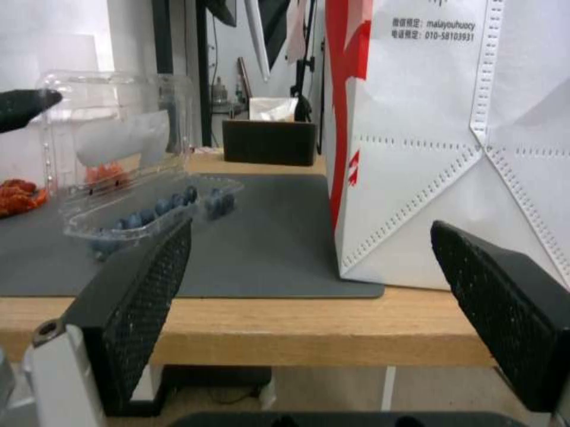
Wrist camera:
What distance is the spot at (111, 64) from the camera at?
78.1 cm.
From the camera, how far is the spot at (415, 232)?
22.0 cm.
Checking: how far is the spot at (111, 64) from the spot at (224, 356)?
81.3 cm.
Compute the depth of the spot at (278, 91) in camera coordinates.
265.3 cm.
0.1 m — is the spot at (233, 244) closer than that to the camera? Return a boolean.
False
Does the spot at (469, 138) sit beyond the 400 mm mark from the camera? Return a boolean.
False
